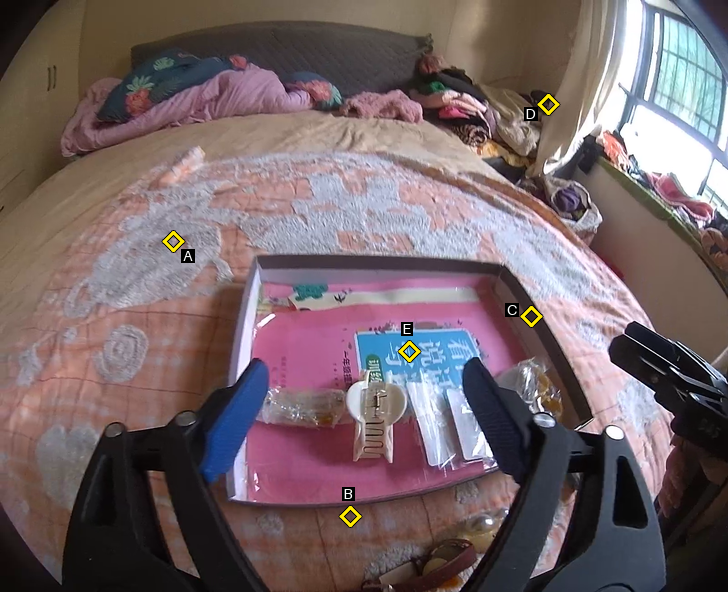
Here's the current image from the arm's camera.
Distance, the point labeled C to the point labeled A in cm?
46.9cm.
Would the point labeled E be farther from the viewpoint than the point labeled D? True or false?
False.
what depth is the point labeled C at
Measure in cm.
28.2cm.
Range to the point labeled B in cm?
14.6cm.
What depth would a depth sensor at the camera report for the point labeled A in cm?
31.9cm.
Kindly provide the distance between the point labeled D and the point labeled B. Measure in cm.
224.7cm.
